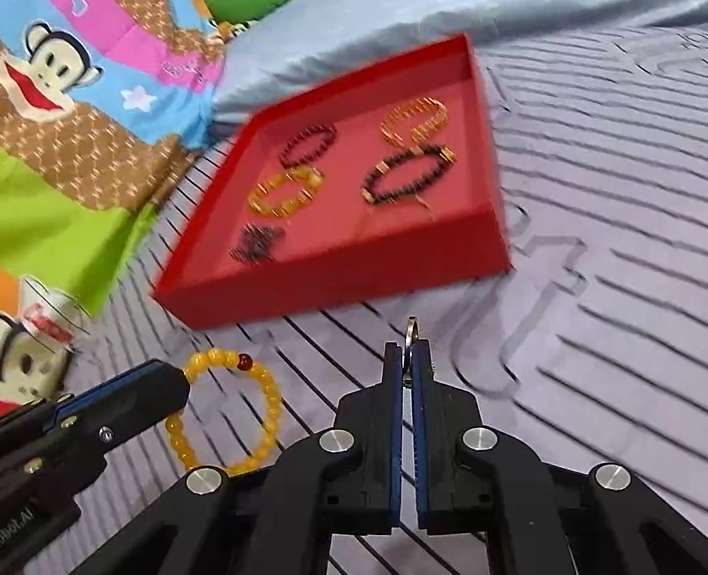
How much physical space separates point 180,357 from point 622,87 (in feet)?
1.310

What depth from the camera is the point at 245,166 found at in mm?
403

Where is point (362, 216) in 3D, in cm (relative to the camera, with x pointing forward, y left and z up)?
(30.1, -0.6, 5.1)

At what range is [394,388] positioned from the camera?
100 millimetres

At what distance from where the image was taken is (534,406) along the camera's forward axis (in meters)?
0.167

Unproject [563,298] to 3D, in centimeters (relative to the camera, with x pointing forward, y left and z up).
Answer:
(18.9, -10.1, -0.7)

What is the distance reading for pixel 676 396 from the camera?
0.439 feet

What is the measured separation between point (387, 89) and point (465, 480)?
0.376 meters

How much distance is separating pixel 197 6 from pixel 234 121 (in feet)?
1.661

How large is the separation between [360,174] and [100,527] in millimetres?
353

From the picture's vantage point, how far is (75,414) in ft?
0.369

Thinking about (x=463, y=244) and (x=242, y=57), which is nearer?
(x=463, y=244)

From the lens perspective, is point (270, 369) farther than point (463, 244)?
Yes

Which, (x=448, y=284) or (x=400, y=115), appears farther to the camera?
(x=400, y=115)

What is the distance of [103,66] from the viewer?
569 millimetres

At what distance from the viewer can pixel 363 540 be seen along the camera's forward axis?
0.169 m

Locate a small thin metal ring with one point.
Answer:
[413,328]

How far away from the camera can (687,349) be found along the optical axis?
141mm
